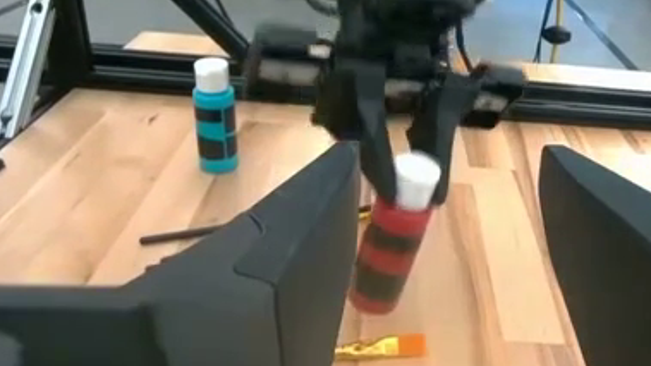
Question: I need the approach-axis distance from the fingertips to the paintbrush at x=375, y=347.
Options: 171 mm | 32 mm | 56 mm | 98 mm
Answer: 171 mm

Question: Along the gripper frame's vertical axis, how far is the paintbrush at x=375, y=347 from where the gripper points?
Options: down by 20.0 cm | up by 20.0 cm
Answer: down by 20.0 cm

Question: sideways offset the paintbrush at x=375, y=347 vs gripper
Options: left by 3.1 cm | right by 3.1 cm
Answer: left by 3.1 cm

